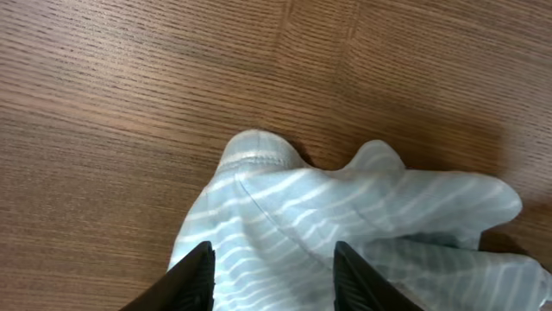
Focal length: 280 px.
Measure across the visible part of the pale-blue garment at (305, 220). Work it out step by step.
Real span ≈ 21.0 cm
Opposite edges: (185, 220), (509, 220)
Apparent span = 509 - 185 = 324 px
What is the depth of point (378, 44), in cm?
15.5
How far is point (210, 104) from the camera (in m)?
0.152
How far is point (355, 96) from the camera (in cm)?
15.9
